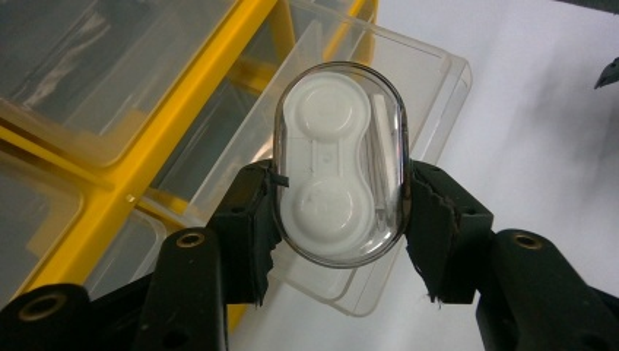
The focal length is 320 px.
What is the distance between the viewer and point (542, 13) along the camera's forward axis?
1.276 feet

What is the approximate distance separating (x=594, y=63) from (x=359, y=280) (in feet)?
1.189

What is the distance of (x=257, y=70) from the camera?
0.776 feet

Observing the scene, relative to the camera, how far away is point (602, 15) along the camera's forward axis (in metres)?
0.381

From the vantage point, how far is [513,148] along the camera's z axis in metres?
0.329

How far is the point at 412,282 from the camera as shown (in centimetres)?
28.9

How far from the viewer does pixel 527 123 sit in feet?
1.108

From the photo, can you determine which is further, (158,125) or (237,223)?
(158,125)

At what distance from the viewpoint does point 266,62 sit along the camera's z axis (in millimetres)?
232

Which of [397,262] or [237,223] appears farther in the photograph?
[397,262]

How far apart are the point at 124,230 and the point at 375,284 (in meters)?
0.232

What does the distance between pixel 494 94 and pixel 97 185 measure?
0.385 meters

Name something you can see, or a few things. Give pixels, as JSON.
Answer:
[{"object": "clear drawer", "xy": [408, 88]}, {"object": "small clear oval case", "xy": [339, 165]}]

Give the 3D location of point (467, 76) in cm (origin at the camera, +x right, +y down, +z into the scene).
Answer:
(17.7, -11.1, 35.4)

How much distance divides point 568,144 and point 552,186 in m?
0.054

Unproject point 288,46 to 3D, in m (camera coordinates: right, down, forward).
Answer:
(-0.014, -0.082, 0.201)

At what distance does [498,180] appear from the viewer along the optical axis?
1.042 ft

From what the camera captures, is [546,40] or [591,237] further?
[546,40]
